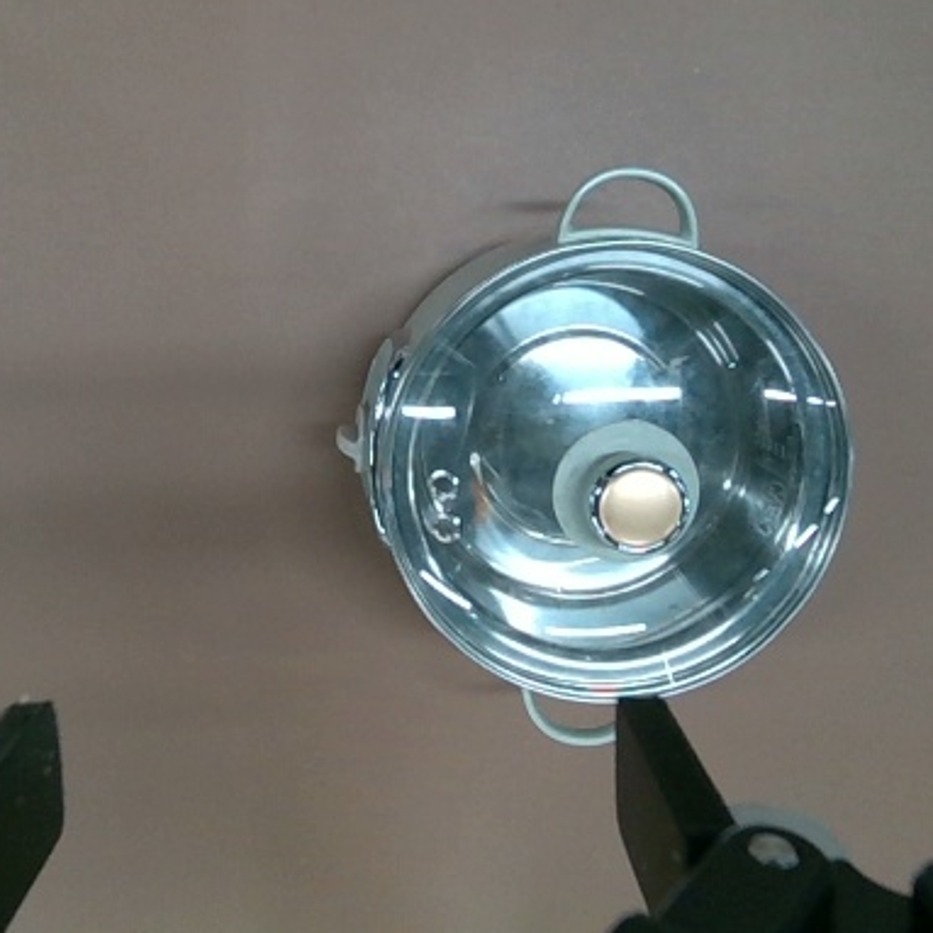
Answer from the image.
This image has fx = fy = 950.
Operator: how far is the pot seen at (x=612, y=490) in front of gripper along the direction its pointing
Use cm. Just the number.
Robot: 26.7
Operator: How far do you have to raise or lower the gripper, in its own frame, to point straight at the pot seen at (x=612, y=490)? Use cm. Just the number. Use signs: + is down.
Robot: 2.6
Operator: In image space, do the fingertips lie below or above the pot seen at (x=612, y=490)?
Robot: below
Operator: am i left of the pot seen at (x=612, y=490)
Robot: yes
